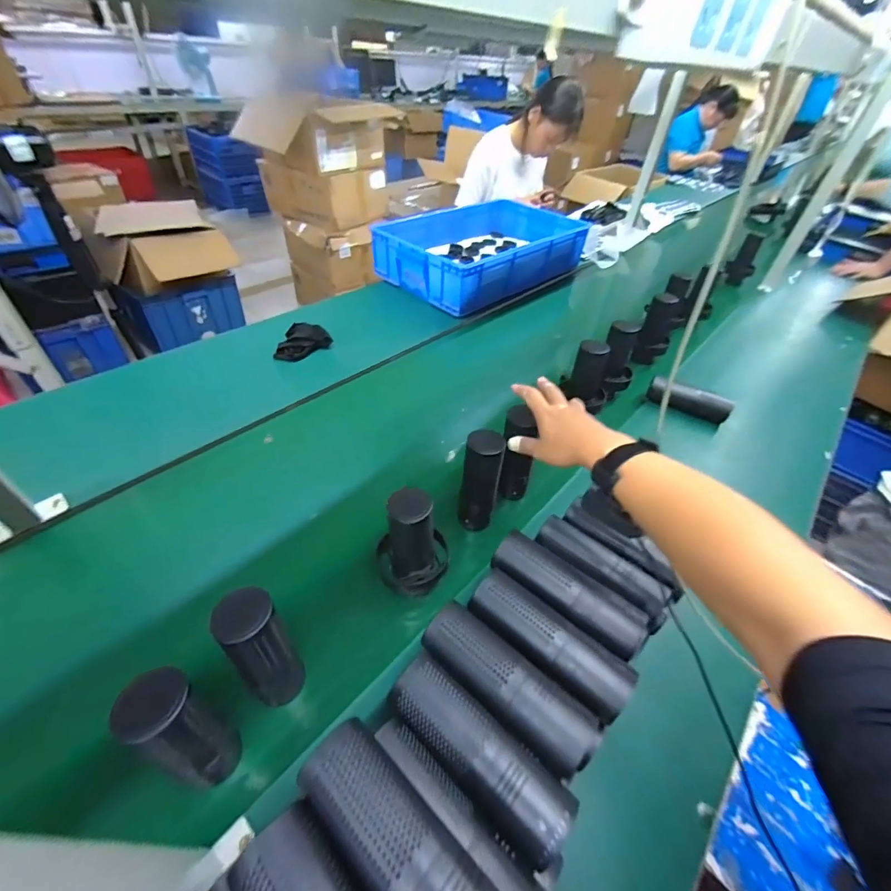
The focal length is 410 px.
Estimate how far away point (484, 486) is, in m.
0.595
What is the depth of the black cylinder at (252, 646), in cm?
42.7
